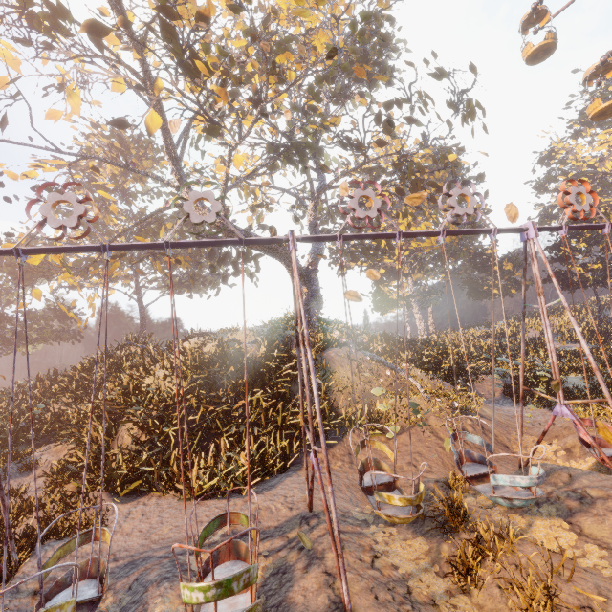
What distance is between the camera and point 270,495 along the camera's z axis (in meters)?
8.09

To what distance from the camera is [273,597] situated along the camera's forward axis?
5223 mm

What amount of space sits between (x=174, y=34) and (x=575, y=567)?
58.5ft

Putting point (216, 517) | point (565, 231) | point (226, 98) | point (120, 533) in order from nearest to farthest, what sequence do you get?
point (216, 517) < point (120, 533) < point (565, 231) < point (226, 98)

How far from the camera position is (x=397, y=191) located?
82.5 ft

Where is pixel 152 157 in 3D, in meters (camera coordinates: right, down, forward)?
(-19.69, -19.07, 39.25)

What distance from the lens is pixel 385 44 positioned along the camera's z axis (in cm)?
2381

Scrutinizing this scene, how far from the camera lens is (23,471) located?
1202cm

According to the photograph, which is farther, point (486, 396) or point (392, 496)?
point (486, 396)

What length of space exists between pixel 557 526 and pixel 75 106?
2347 cm

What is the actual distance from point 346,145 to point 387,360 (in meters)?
13.9

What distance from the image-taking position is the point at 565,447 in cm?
988

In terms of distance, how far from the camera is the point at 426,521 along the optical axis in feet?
22.3

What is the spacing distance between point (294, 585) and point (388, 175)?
43.8 metres

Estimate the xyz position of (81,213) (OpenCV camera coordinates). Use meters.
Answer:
(-4.21, -1.73, 5.74)

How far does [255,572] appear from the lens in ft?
14.0

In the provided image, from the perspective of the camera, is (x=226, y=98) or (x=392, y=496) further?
(x=226, y=98)

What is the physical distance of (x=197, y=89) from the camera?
12898 millimetres

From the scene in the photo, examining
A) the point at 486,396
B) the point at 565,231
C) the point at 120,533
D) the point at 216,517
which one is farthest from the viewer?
the point at 486,396

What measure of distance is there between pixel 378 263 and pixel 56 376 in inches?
1625

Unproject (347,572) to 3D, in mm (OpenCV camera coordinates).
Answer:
(705, 4511, 5184)

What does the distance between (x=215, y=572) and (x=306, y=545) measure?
6.66ft
